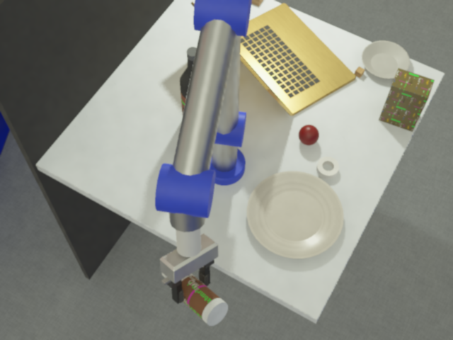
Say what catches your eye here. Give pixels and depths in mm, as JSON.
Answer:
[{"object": "box", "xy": [406, 99], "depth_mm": 1710}, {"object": "laptop", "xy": [291, 60], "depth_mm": 1918}]

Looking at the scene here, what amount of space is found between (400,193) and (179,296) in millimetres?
1668

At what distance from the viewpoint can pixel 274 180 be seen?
5.614 ft

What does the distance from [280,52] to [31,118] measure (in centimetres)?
76.1

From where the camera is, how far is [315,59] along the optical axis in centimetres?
192.1

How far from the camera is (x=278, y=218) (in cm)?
166.8

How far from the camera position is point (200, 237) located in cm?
121.6

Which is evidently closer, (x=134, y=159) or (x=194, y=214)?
(x=194, y=214)

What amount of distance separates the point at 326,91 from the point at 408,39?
145.6 centimetres

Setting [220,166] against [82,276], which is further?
[82,276]

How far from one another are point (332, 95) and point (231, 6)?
2.688ft

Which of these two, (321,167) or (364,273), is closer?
(321,167)

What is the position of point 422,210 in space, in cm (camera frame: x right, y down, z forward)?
(81.8, 16.6, 266.9)

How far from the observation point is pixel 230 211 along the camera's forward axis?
5.516 ft

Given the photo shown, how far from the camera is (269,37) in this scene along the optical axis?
1.960 metres

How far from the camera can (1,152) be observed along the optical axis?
278.3cm

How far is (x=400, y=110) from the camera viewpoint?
1758 mm

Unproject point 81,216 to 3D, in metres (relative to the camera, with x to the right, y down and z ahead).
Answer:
(-0.489, 0.157, 2.166)
